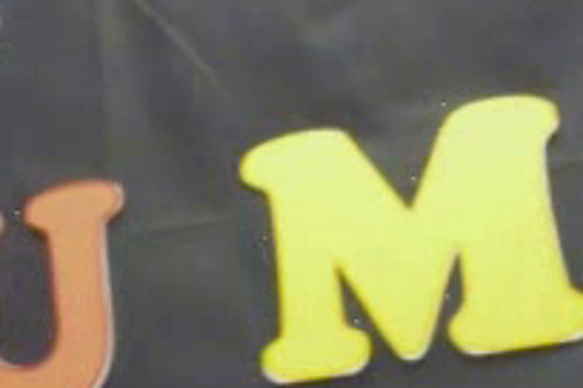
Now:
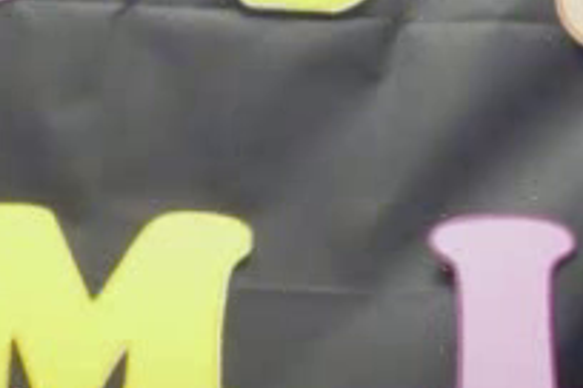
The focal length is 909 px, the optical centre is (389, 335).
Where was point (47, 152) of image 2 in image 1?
[317, 74]
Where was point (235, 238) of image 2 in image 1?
[539, 115]
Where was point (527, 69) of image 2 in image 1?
out of view
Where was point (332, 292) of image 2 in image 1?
out of view
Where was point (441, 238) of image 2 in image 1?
out of view
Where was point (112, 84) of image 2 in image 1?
out of view
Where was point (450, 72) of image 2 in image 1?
out of view
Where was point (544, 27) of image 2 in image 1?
out of view
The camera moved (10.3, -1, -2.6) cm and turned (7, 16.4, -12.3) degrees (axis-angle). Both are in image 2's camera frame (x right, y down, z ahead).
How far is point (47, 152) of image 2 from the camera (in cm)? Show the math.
Match in image 1: (317, 74)
Lens distortion: too large to triangulate
Depth by eye: about 98.3 cm
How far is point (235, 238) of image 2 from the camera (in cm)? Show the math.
Match in image 1: (539, 115)
Lens distortion: too large to triangulate
Depth by eye: about 100.2 cm
